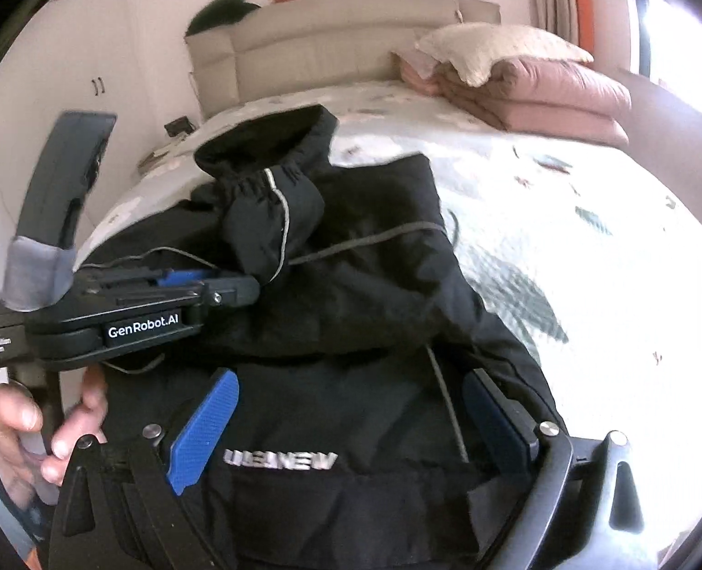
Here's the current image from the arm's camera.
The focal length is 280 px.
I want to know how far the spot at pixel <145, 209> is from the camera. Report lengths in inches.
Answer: 20.0 in
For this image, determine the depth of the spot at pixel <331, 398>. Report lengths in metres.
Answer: 0.171 m
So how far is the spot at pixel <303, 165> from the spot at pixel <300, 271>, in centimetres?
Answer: 24.1 cm
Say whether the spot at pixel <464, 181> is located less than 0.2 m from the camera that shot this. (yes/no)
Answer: No
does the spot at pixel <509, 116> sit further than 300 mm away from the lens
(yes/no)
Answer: Yes
